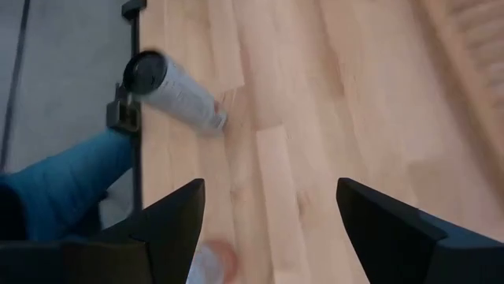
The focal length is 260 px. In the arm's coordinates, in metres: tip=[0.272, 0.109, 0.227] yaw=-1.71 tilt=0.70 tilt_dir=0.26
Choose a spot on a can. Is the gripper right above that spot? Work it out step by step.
Can: pixel (160, 85)
Going straight down, the gripper lands at: (316, 207)
Error right in the image ≈ -0.132 m
Error up in the image ≈ 0.113 m
Image right, in the arm's axes = (cos(yaw), sin(yaw)) = (cos(-1.71), sin(-1.71)) = (-0.139, -0.990)
Image up, in the arm's axes = (-sin(yaw), cos(yaw)) = (0.990, -0.139)
Move = error right * image right + error up * image up = -0.132 * (-0.139, -0.990) + 0.113 * (0.990, -0.139) = (0.130, 0.115) m
Target = tip + move = (0.272, 0.109) + (0.130, 0.115) = (0.402, 0.224) m
Distance to move = sqrt(0.130^2 + 0.115^2) = 0.174 m
Lined up (within 0.02 m)? 0.174 >= 0.02, so no
